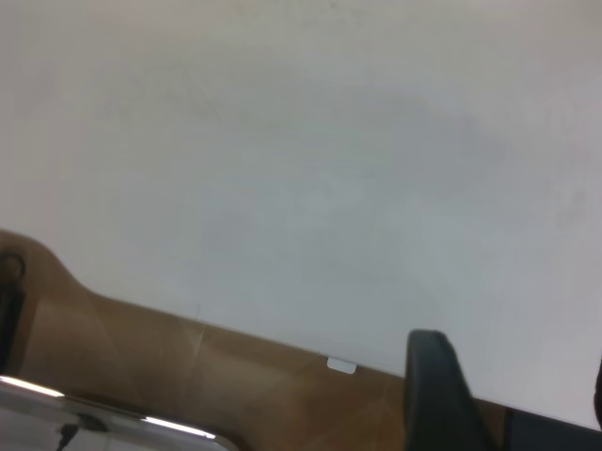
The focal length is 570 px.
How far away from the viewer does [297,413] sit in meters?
1.169

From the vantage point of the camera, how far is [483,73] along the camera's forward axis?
1.441ft

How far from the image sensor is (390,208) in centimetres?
41.3

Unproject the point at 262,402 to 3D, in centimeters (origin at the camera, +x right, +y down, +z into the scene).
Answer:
(-6.7, 35.3, 117.3)

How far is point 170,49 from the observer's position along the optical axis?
0.430 m

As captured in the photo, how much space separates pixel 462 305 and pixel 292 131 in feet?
0.573

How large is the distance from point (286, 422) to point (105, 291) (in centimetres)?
85.8

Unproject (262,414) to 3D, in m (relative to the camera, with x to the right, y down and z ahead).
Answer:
(-0.067, 0.376, 1.169)

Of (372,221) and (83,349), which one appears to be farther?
(83,349)

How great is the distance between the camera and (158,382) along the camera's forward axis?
3.872 feet

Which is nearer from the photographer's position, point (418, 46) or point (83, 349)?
point (418, 46)

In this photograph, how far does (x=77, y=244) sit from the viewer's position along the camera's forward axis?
1.298 feet

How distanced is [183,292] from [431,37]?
10.57 inches

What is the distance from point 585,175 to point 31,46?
418mm

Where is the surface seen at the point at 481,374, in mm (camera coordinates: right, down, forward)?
(126, 98, 391)

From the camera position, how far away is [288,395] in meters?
1.176

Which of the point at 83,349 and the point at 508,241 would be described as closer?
the point at 508,241

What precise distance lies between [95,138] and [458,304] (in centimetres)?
28.3

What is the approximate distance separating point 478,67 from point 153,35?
247mm

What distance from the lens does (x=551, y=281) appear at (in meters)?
0.407

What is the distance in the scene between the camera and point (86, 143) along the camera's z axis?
411 millimetres
